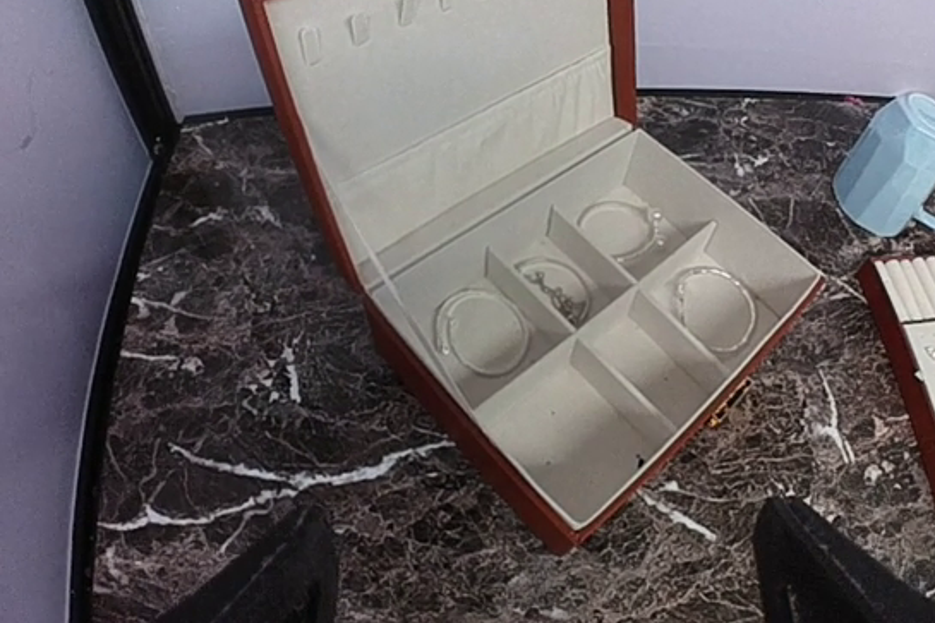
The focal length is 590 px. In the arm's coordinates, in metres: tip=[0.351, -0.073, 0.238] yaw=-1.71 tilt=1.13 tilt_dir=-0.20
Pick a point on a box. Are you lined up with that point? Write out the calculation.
Box: pixel (601, 357)
Going straight down, the gripper lands at: (499, 610)
Gap right in the image ≈ 0.054 m
Gap up in the image ≈ 0.136 m
Image right, in the arm's axes = (cos(yaw), sin(yaw)) = (cos(-1.71), sin(-1.71)) = (-0.139, -0.990)
Image up, in the arm's axes = (-sin(yaw), cos(yaw)) = (0.990, -0.139)
Move = gap right × image right + gap up × image up = 0.054 × (-0.139, -0.990) + 0.136 × (0.990, -0.139) = (0.127, -0.072) m
Goal = tip + move = (0.351, -0.073) + (0.127, -0.072) = (0.478, -0.145) m
Distance to move = √(0.127² + (-0.072)²) = 0.146 m
Lined up (within 0.02 m)? 0.146 ≥ 0.02, so no
